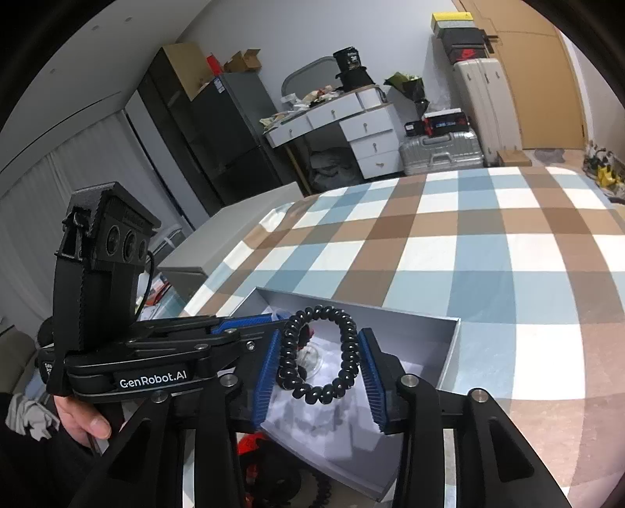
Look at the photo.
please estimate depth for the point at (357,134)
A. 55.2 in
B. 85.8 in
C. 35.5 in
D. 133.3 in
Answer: A.
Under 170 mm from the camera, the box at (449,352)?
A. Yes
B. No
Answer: A.
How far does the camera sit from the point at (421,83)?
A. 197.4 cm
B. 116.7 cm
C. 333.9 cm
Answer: B.
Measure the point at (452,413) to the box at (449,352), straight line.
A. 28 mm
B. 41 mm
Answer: B.
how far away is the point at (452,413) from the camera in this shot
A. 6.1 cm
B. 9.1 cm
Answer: A.
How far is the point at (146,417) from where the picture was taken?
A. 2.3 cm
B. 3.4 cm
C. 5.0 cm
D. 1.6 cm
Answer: C.
